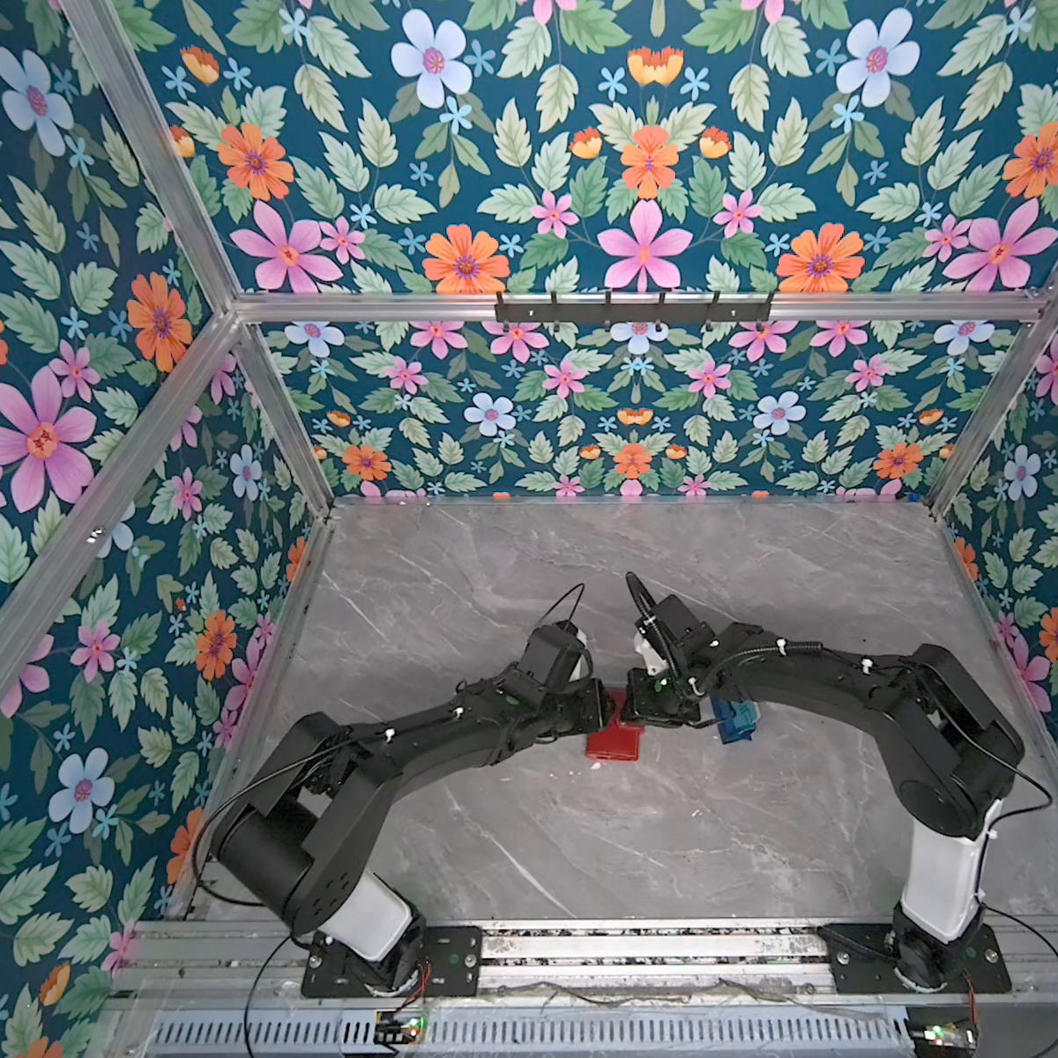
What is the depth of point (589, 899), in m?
0.81
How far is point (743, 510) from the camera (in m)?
1.22
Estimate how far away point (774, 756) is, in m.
0.92
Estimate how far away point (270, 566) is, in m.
1.12
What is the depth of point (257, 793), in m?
0.47
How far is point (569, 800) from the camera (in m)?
0.89
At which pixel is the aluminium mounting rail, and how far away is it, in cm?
(546, 964), 76.8 cm
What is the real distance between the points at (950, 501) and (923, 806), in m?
0.88
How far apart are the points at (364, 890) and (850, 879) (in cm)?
59.4
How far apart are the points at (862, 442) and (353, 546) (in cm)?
94.3
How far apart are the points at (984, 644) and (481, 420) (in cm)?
94.1
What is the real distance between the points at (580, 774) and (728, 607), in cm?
37.2
